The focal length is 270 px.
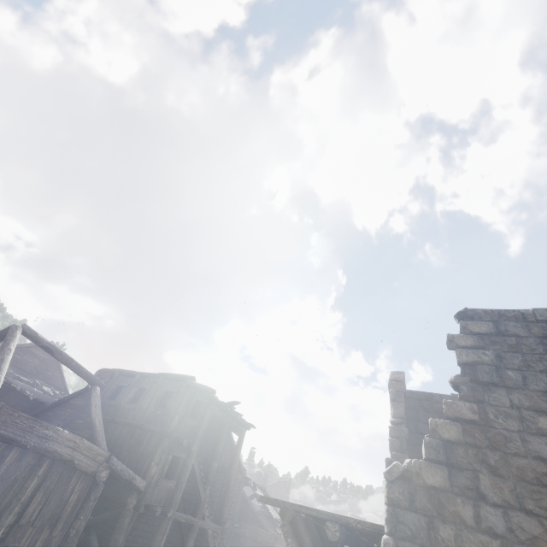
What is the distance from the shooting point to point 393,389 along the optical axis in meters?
9.88

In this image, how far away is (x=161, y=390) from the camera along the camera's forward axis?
52.5 feet

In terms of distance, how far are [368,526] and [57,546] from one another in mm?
10622

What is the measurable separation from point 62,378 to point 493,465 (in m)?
32.2

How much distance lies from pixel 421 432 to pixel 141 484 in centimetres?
1171

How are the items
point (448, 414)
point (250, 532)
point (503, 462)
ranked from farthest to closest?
point (250, 532) > point (448, 414) > point (503, 462)

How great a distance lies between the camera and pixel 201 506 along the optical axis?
49.3ft

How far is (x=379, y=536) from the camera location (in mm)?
5207

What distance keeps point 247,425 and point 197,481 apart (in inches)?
189

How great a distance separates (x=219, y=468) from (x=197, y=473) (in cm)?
535

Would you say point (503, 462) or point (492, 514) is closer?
point (492, 514)

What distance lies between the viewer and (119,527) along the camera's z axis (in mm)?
10805

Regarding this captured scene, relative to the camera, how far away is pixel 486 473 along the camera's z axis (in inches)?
193

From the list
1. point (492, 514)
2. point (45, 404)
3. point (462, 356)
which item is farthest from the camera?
point (45, 404)

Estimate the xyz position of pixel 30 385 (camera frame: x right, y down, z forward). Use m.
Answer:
(-19.46, 9.00, 21.89)

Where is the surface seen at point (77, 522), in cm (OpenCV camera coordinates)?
(-686, 872, 957)

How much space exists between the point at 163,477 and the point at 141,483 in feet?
5.88

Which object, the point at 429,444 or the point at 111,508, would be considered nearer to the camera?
the point at 429,444

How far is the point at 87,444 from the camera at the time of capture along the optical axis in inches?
404

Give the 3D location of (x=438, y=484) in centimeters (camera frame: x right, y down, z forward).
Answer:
(300, 382, 495)

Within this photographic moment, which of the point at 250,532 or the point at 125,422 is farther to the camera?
the point at 250,532

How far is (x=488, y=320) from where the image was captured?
6.75 meters

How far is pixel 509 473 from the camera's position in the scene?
4.80m
